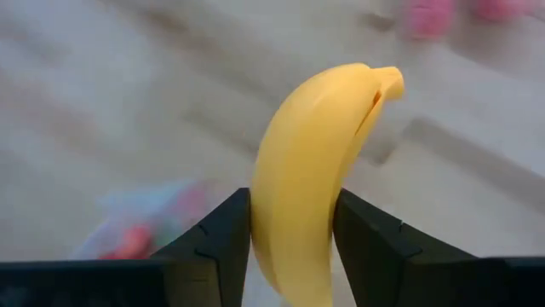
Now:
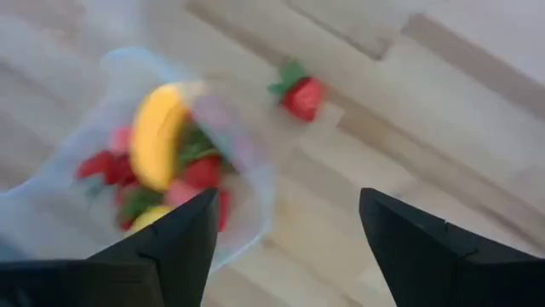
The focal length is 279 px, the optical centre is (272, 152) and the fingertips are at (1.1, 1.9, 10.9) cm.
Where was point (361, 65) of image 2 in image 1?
[364, 168]
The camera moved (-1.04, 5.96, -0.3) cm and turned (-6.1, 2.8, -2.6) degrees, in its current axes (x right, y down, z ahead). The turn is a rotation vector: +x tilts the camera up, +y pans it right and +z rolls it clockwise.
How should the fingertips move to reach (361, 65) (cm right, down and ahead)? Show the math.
Same point in image 1: (364, 168)
Lens distortion: small
Without the rotation = (364, 168) rotated by (6.1, -2.8, 2.6) degrees = (349, 142)
Shift in y = 142 - 65 = 77 px
Pixels from centre = 142 - 152 = -10 px
Depth = (focal length · move down - pixels from centre · move ahead) / shift = (279 · 5.96 - (-10) · (-0.3)) / 77 = (1662.84 - 3) / 77 = 1659.84 / 77 = 21.6 cm
Right of the camera = (x - centre x) · depth / focal length = (361 - 272) · 21.6 / 279 = 6.9 cm
Down from the camera = (y - centre y) · depth / focal length = (65 - 152) · 21.6 / 279 = -6.7 cm
Offset = (right, down, depth) - fingertips = (6.9, -6.7, 21.6) - (1.1, 1.9, 10.9) = (5.8, -8.6, 10.7) cm
Would the fingertips close on that exact spot? no
